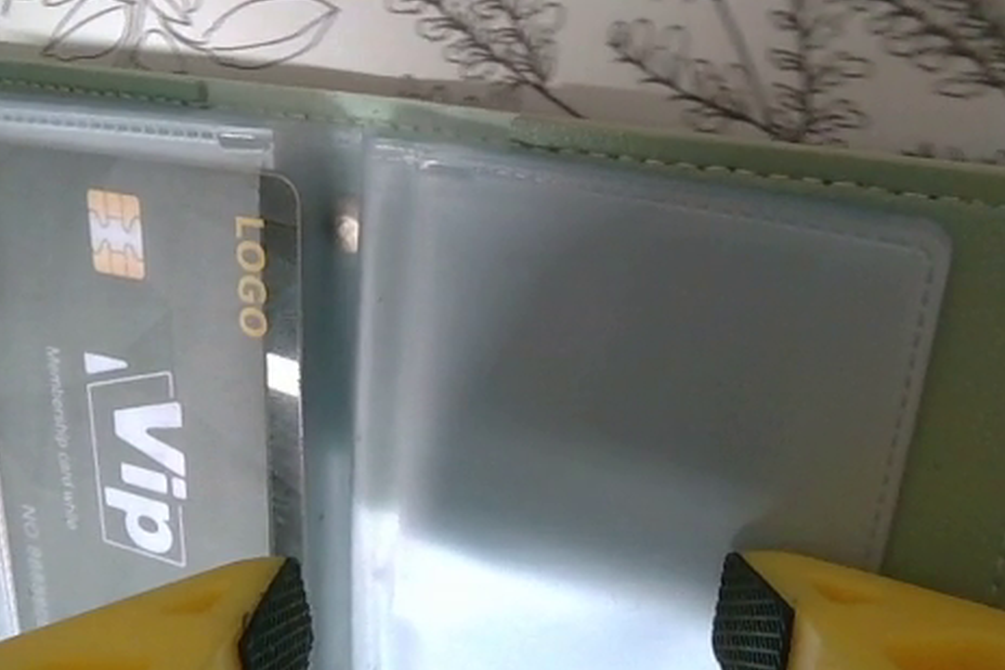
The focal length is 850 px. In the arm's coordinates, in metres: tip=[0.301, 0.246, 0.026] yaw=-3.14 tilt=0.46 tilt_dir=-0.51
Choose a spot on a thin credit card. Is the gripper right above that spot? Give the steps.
Thin credit card: at (135, 280)
Where the gripper would land: (549, 550)
Error right in the picture: about -0.058 m
Error up in the picture: about 0.030 m
Picture right, in the arm's axes = (cos(yaw), sin(yaw)) = (cos(-3.14), sin(-3.14)) = (-1.000, -0.002)
Picture up, in the arm's axes = (-sin(yaw), cos(yaw)) = (0.002, -1.000)
Move = error right * picture right + error up * picture up = -0.058 * (-1.000, -0.002) + 0.030 * (0.002, -1.000) = (0.058, -0.030) m
Target = tip + move = (0.301, 0.246) + (0.058, -0.030) = (0.359, 0.216) m
Length of the move = sqrt(0.058^2 + (-0.030)^2) = 0.065 m
Lined up (within 0.02 m)? 0.065 >= 0.02, so no
